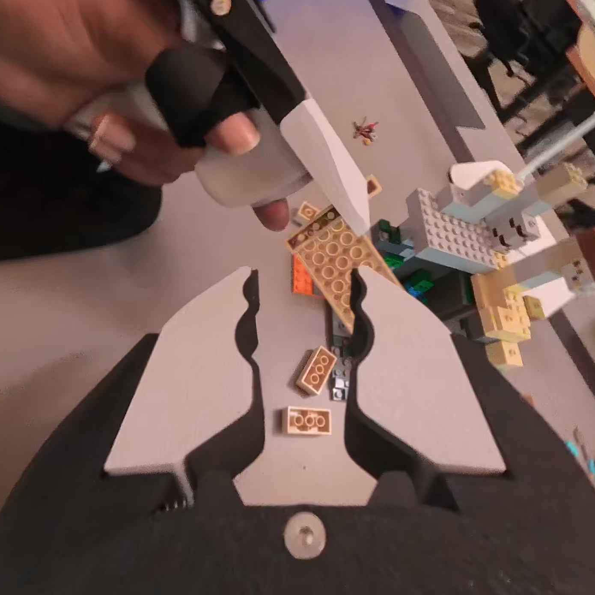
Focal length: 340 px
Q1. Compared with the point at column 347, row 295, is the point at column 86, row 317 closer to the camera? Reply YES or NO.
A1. NO

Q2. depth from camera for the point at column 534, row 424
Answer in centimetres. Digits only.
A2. 6.9

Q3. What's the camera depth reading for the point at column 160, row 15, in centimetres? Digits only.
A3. 12.3

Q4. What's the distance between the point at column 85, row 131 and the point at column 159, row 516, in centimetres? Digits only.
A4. 17.3

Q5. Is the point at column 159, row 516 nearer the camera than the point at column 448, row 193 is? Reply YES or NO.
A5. YES

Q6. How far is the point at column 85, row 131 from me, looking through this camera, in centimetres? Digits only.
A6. 16.1

